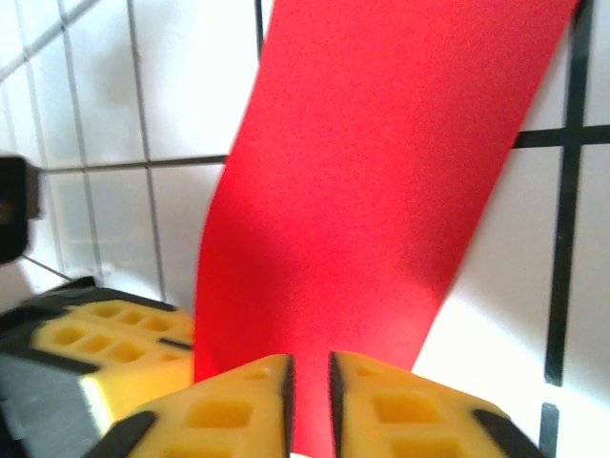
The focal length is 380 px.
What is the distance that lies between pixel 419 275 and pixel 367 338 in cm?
3.0

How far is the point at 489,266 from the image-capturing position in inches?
3.95

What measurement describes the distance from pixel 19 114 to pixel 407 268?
1.392 feet

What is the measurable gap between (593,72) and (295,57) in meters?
0.083

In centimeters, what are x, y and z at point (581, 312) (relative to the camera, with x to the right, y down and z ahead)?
(6.6, 1.9, 8.8)

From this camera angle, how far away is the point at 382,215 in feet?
0.385

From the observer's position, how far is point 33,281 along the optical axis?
445mm

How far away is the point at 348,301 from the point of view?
13.0cm

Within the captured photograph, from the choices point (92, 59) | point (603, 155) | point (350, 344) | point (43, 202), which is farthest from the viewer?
point (43, 202)

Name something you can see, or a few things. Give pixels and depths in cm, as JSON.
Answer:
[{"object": "red paper", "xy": [381, 172], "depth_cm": 11.5}]

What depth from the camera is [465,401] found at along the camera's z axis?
0.066 m

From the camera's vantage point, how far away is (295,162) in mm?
134

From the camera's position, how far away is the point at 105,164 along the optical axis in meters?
0.253

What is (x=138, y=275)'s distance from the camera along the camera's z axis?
247 millimetres

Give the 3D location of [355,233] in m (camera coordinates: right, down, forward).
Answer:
(0.017, 0.000, 0.124)

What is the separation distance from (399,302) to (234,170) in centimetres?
8.0

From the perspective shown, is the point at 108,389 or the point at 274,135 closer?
the point at 108,389

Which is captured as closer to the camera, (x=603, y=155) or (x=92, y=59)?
(x=603, y=155)
